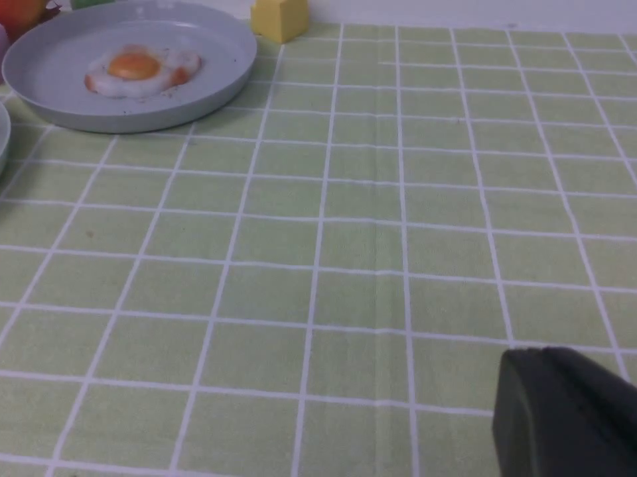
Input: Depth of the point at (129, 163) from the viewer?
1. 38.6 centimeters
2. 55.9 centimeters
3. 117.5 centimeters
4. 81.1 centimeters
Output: 1
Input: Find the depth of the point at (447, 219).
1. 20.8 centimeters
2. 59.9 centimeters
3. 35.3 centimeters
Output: 3
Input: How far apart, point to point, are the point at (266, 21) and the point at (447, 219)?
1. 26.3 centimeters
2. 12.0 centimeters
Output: 1
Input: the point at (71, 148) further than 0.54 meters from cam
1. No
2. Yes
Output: 1
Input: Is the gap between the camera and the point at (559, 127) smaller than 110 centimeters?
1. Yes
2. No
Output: 1
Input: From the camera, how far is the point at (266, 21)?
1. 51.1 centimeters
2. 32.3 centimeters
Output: 1
